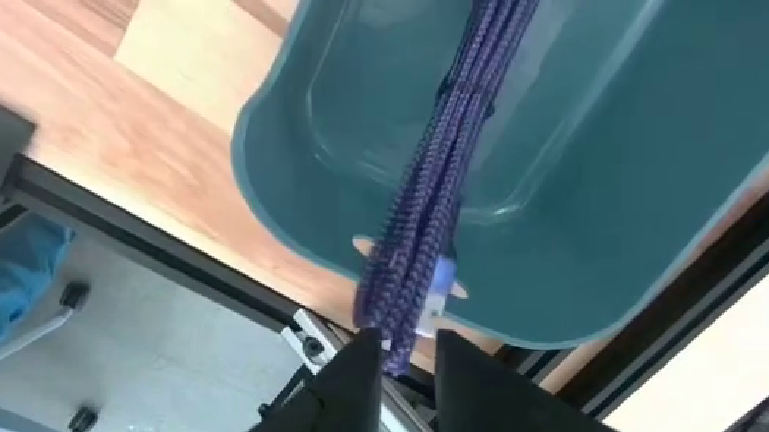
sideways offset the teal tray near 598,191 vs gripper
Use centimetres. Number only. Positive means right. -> 8.7
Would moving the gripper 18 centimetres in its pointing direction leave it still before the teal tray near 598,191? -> No
